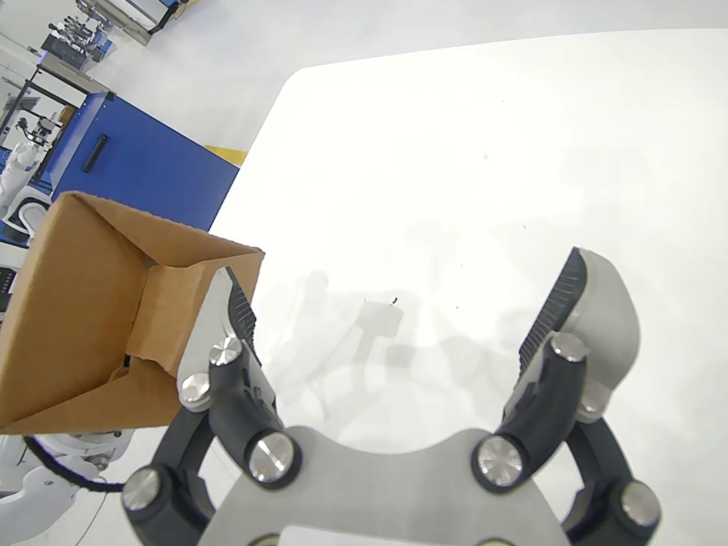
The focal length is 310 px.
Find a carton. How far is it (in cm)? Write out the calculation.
Position in the image: (88, 312)
Opposite edges: (87, 432), (157, 216)
Span in pixels = sqrt((157 - 87)^2 + (432 - 216)^2) = 227 px
Physical span: about 8.6 cm
Distance from the camera = focal length * physical span / span in pixels = 310 * 8.6 / 227 = 11.7 cm
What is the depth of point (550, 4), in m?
1.199
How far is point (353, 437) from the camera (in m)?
0.342
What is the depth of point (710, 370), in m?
0.222
